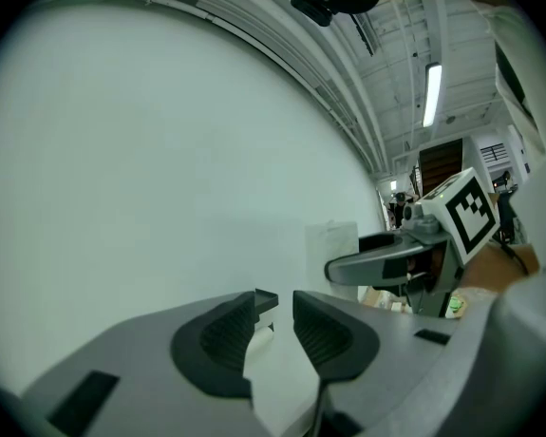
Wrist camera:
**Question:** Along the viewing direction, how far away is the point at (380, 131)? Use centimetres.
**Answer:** 142.8

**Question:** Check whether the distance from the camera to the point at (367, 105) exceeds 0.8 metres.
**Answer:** yes

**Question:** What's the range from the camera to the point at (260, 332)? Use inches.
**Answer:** 9.7

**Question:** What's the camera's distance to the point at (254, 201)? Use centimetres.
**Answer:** 41.0

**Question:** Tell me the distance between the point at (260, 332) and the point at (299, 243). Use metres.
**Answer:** 0.328

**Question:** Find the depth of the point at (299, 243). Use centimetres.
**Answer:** 51.5

